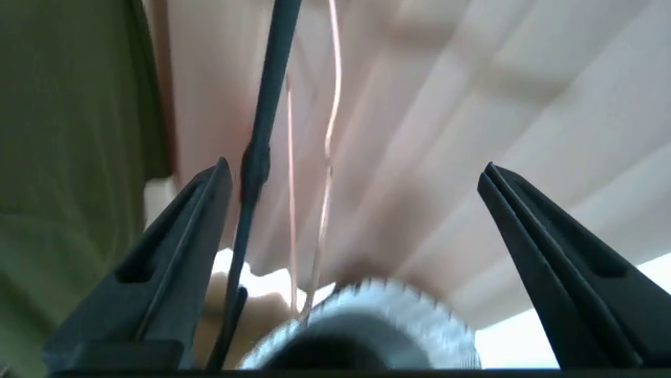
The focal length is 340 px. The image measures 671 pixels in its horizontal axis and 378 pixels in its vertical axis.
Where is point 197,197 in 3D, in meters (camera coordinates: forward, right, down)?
(0.125, -0.050, 0.003)

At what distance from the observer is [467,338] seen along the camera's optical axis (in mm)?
721

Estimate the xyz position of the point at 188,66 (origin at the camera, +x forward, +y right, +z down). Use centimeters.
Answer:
(51.3, -22.0, -18.7)

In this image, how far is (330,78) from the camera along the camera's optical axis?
0.537m

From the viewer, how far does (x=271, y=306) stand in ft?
3.451

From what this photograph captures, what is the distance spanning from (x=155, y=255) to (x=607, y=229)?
76.7cm

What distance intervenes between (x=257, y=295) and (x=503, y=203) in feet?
3.368

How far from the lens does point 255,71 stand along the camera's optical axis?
53.6 centimetres

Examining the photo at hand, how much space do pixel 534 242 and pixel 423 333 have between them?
756mm

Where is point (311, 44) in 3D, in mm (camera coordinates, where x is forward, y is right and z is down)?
(484, -32, -207)

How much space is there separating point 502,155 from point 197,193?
2.052 feet

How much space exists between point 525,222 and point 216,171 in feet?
0.396

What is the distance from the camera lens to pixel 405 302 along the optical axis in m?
0.793

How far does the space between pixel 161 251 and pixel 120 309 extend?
21mm

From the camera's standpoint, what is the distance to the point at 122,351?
0.255 feet

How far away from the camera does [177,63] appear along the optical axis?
1.668ft

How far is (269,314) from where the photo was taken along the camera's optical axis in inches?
40.89

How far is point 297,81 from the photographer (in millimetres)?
537
